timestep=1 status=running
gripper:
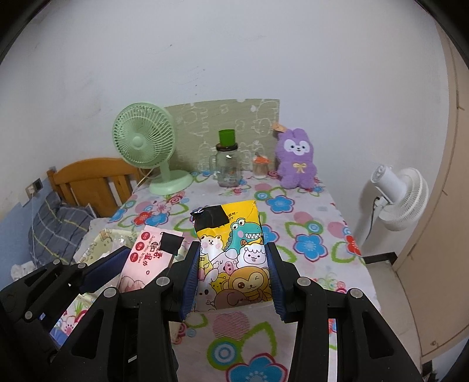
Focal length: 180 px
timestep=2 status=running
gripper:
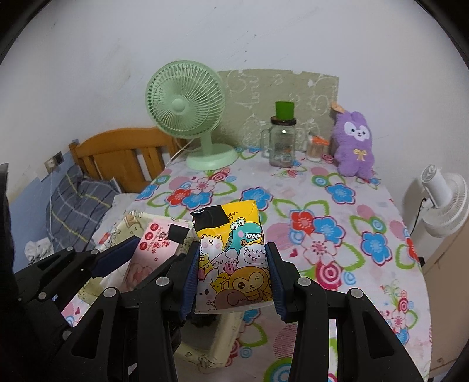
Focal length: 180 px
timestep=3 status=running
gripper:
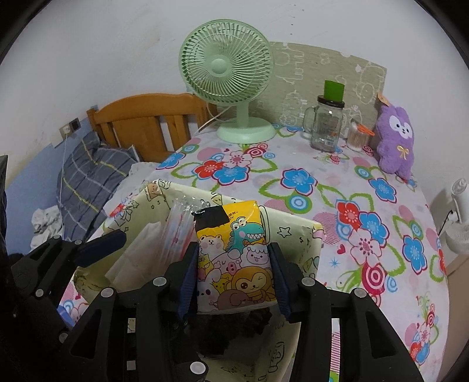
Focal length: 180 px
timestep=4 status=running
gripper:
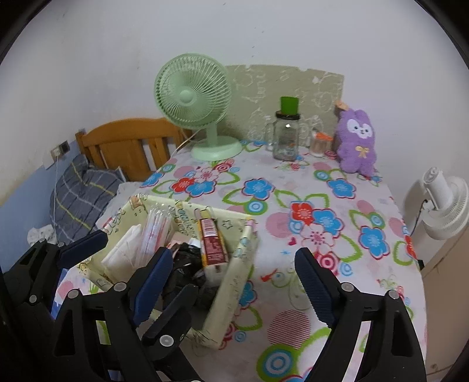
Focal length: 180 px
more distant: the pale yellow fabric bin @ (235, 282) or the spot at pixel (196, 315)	The spot at pixel (196, 315)
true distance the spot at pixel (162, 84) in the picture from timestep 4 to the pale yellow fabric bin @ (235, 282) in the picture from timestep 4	475 mm
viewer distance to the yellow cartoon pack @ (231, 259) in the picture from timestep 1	102 mm
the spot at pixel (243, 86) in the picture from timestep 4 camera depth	525 mm
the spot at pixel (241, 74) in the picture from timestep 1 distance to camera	519 mm
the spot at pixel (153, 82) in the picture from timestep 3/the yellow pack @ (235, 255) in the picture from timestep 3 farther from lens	The spot at pixel (153, 82) in the picture from timestep 3
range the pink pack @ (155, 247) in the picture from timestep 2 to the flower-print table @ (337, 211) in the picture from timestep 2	360 mm
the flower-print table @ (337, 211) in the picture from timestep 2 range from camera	348 mm
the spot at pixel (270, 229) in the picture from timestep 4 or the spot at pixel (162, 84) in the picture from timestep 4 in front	The spot at pixel (270, 229) in the picture from timestep 4
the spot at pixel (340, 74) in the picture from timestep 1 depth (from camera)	460 mm
